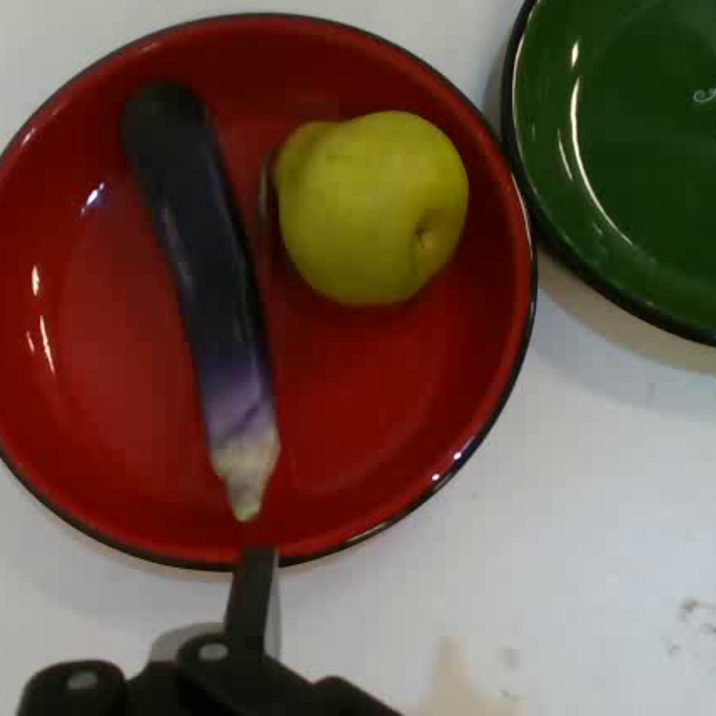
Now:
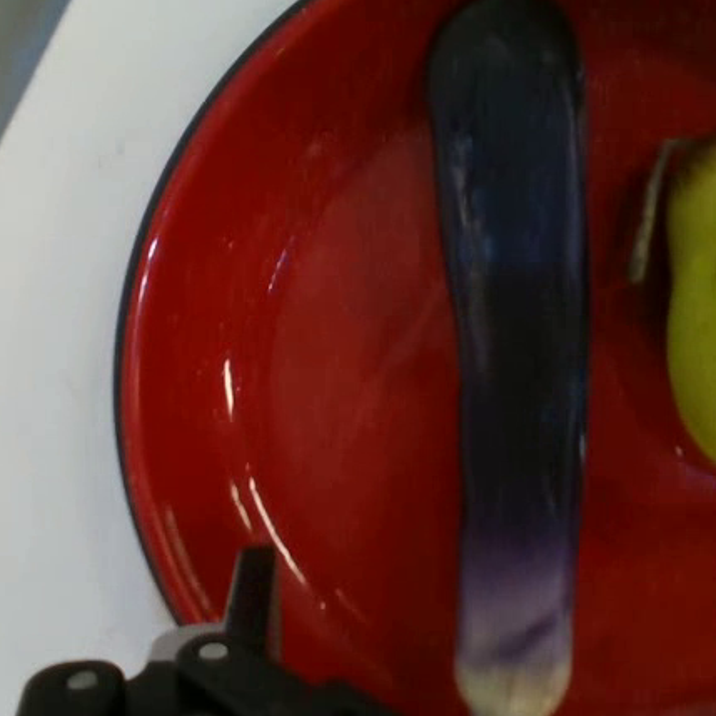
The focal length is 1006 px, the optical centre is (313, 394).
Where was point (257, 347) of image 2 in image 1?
[53, 327]
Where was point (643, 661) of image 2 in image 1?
[333, 448]
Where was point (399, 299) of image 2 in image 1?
[139, 278]
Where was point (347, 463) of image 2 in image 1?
[126, 384]
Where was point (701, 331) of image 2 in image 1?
[289, 211]
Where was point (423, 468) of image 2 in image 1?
[175, 373]
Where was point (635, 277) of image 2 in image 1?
[261, 213]
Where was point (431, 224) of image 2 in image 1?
[150, 231]
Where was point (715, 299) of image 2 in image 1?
[290, 192]
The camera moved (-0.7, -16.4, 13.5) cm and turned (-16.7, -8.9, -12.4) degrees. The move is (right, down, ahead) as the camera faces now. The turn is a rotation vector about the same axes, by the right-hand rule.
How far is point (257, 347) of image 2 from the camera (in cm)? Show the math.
Same point in image 1: (53, 327)
Lens distortion: small
Corrected for the turn = (53, 327) rotated by (16.7, 8.9, 12.4) degrees = (256, -16)
Disparity in y = -16 - 347 = -363 px
Pixels from centre = -16 - 394 = -410 px
Depth = (focal length × move down - pixels from centre × move ahead) / disparity = (1006 × (-16.4) - (-410) × 13.5) / (-363) = (-16498.4 - (-5535)) / (-363) = -10963.4 / (-363) = 30.2 cm
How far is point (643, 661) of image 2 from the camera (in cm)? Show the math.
Same point in image 1: (333, 448)
Lens distortion: small
Corrected for the turn = (333, 448) rotated by (16.7, 8.9, 12.4) degrees = (514, 171)
Disparity in y = 171 - 661 = -490 px
Pixels from centre = 171 - 394 = -223 px
Depth = (focal length × move down - pixels from centre × move ahead) / disparity = (1006 × (-16.4) - (-223) × 13.5) / (-490) = (-16498.4 - (-3010.5)) / (-490) = -13487.9 / (-490) = 27.5 cm
